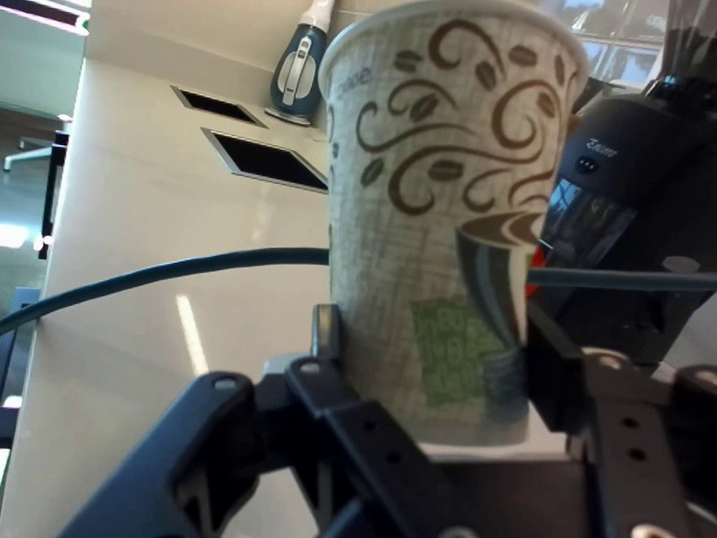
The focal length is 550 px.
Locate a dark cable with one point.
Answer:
(241, 258)

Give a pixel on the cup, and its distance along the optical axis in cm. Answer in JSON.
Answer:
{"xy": [437, 225], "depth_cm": 13.6}

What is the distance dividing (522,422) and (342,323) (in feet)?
0.177

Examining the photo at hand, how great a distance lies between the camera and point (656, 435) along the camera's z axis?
0.313ft

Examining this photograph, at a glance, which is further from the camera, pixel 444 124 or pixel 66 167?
pixel 66 167

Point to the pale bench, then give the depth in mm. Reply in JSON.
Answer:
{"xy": [160, 209], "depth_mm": 525}

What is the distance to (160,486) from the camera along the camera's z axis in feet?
0.281

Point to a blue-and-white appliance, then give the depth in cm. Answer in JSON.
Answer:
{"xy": [299, 75], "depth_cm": 143.9}

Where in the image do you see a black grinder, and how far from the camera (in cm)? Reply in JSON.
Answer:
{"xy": [652, 194], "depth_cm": 40.4}

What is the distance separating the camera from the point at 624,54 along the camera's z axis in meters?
0.727

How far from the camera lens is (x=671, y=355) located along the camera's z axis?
60.0 cm

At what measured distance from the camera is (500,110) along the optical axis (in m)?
0.133

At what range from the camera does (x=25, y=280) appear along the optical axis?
1.991 m

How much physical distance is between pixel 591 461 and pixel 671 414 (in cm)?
3.7

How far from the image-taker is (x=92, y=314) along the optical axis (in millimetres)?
323

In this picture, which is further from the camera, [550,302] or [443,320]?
[550,302]

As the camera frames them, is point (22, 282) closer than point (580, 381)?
No

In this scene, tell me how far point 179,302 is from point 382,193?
0.268m

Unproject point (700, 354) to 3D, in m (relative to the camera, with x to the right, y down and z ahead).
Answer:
(0.346, 0.087, 0.576)

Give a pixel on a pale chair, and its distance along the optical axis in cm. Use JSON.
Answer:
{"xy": [28, 60], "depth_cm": 252.4}

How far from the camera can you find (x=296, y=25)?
1.488 metres

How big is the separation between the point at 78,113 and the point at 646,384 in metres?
0.843

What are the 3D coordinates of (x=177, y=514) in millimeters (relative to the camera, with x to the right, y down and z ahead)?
(-28, 38, 82)
